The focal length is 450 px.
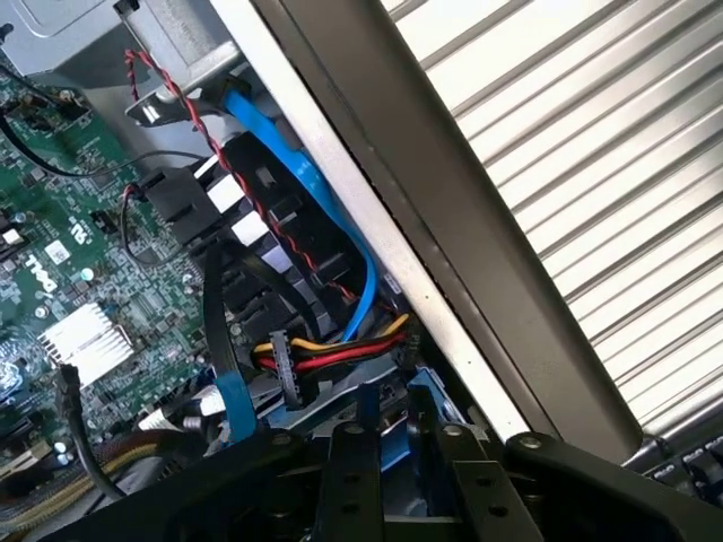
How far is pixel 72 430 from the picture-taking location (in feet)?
0.746

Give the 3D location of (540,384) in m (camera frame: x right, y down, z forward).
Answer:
(0.065, 0.039, 0.160)

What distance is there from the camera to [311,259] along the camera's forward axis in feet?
0.708

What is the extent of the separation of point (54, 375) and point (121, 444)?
108 millimetres

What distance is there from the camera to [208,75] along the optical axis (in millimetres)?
149

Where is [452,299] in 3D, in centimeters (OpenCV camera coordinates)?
(3.2, 0.8, 15.6)

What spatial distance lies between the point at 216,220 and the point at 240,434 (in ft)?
0.416

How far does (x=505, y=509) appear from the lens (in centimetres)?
7.5

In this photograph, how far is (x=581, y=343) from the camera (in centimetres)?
16.4

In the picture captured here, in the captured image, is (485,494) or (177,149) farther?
(177,149)

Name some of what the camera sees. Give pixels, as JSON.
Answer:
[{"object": "blue data cable", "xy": [306, 169]}]

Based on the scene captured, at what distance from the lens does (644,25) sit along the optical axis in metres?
0.305

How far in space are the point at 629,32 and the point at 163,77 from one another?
1.032 ft

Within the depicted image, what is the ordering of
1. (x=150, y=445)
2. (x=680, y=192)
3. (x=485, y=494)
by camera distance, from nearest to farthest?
(x=485, y=494) < (x=150, y=445) < (x=680, y=192)

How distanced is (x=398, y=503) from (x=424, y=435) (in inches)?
4.58

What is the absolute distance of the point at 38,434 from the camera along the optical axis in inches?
12.10

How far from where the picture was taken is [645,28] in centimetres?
30.5

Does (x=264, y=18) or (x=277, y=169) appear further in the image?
(x=277, y=169)
